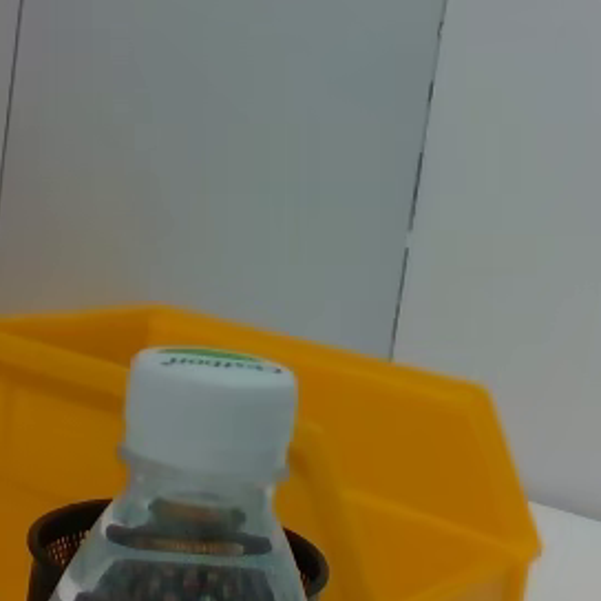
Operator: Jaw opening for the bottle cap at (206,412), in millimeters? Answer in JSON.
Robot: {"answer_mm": 30}
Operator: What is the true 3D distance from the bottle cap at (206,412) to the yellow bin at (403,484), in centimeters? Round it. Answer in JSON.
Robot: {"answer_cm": 37}
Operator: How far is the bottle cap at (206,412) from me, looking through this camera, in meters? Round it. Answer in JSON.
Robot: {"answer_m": 0.23}
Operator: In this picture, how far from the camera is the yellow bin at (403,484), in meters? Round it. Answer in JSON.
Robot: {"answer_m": 0.59}
